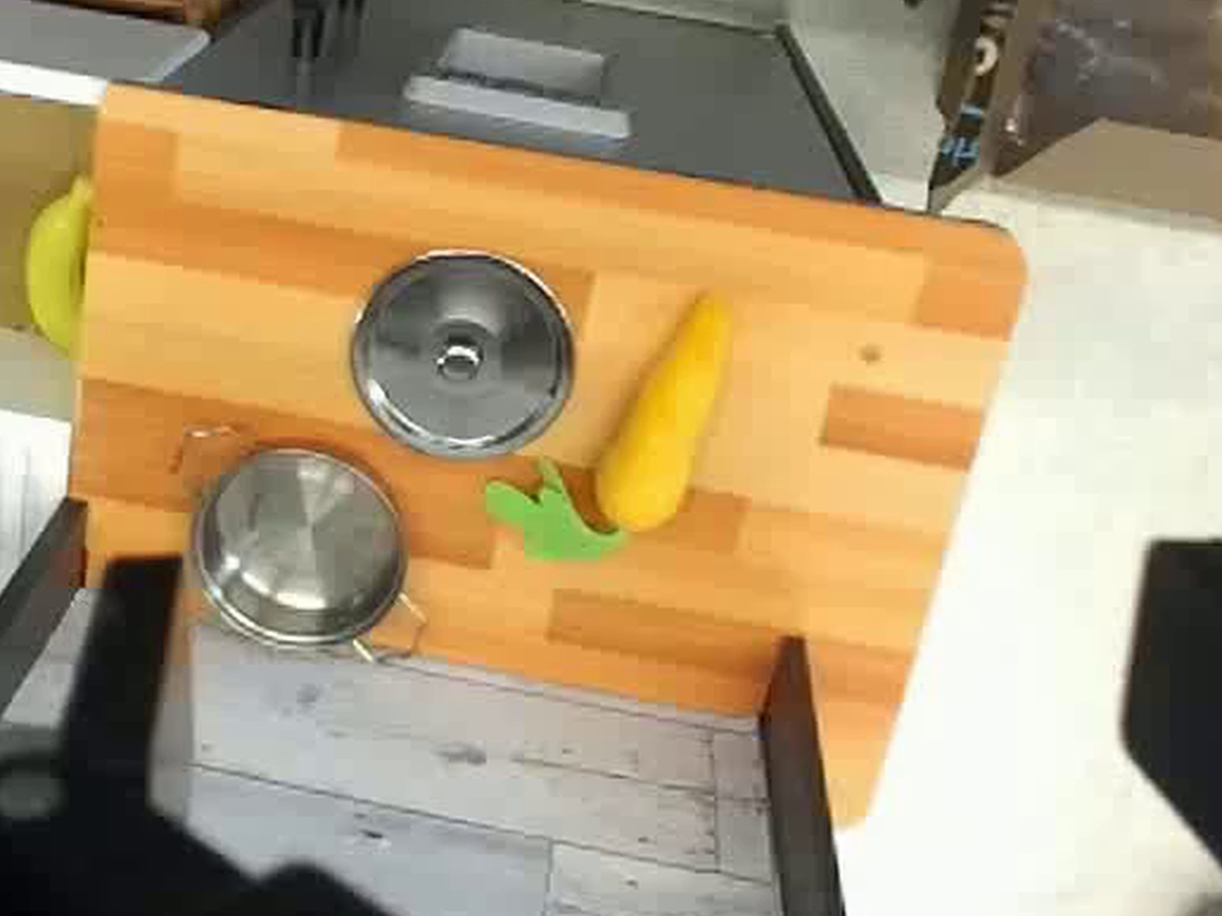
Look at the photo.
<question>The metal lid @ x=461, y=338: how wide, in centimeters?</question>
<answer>9.6 centimeters</answer>
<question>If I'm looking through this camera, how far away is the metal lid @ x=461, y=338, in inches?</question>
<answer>29.8 inches</answer>
